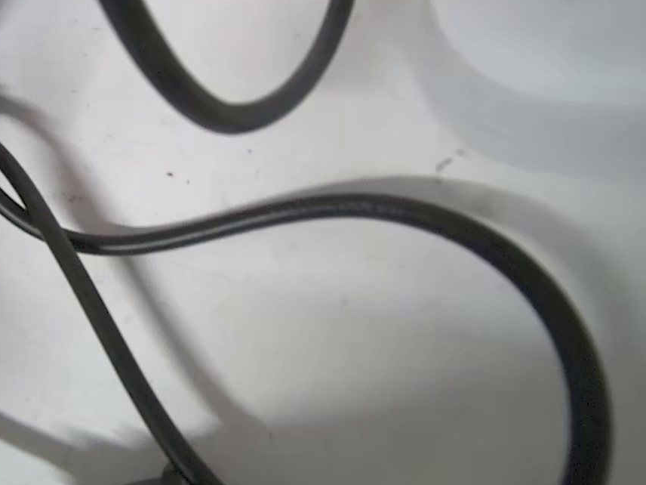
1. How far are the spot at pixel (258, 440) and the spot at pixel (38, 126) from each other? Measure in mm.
Approx. 106 mm
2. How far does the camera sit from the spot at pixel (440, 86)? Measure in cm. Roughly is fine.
Approx. 12 cm
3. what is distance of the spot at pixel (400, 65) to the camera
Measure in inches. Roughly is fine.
Approx. 5 in
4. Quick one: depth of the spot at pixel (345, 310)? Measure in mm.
Approx. 115 mm
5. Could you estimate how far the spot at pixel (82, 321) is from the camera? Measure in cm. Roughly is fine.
Approx. 12 cm
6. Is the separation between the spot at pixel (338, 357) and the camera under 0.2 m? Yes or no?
Yes
